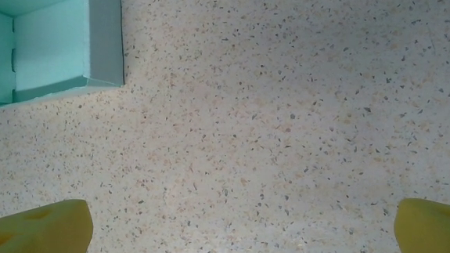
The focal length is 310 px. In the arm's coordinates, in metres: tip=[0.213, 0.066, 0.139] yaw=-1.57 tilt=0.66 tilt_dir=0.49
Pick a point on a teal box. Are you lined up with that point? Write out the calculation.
Teal box: at (54, 9)
Going straight down, the gripper lands at: (305, 168)
Offset right in the picture ≈ -0.250 m
Offset up in the picture ≈ 0.156 m
Picture right, in the arm's axes = (cos(yaw), sin(yaw)) = (cos(-1.57), sin(-1.57)) = (0.001, -1.000)
Picture up, in the arm's axes = (-sin(yaw), cos(yaw)) = (1.000, 0.001)
Move = offset right × picture right + offset up × picture up = -0.250 × (0.001, -1.000) + 0.156 × (1.000, 0.001) = (0.156, 0.250) m
Goal = tip + move = (0.213, 0.066) + (0.156, 0.250) = (0.369, 0.316) m
Length of the move = √(0.156² + 0.250²) = 0.295 m
Lined up (within 0.02 m)? 0.295 ≥ 0.02, so no
